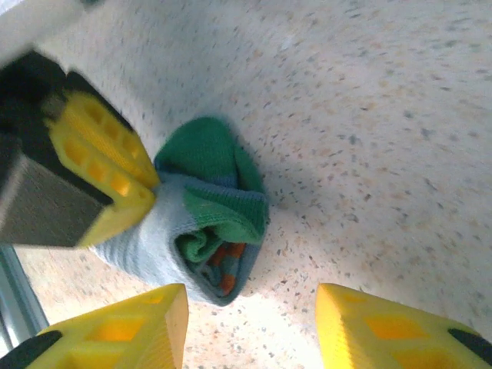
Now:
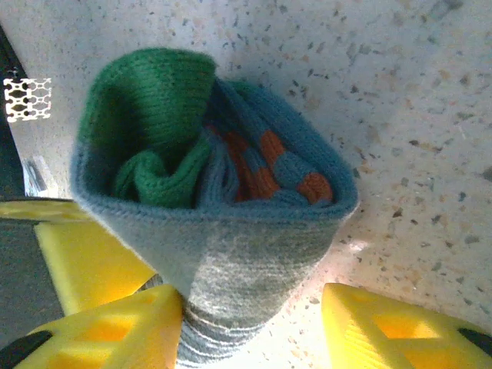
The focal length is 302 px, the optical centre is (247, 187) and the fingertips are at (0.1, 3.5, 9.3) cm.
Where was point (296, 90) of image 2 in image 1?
[279, 194]
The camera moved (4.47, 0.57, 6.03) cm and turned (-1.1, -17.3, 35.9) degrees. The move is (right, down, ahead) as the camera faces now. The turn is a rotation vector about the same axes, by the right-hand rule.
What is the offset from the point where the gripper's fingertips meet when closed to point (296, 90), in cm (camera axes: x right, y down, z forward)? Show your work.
In image 1: (279, 194)
Lens distortion: small
Corrected for the turn = (279, 194) rotated by (1.1, 17.3, -35.9) degrees = (367, 138)
Shift in x = 367 - 296 = 71 px
Pixels from centre = 367 - 247 = 120 px
Depth = (focal length * move right - pixels from centre * move ahead) / shift = (302 * 4.47 - 120 * 6.03) / 71 = (1349.94 - 723.6) / 71 = 626.34 / 71 = 8.8 cm
Right of the camera = (x - centre x) * depth / focal length = (296 - 247) * 8.8 / 302 = 1.4 cm
Down from the camera = (y - centre y) * depth / focal length = (90 - 187) * 8.8 / 302 = -2.8 cm
From the fingertips = (right, down, depth) - fingertips = (1.4, -2.8, 8.8) - (0.1, 3.5, 9.3) = (1.3, -6.3, -0.5) cm
Is that point where the fingertips would close? no
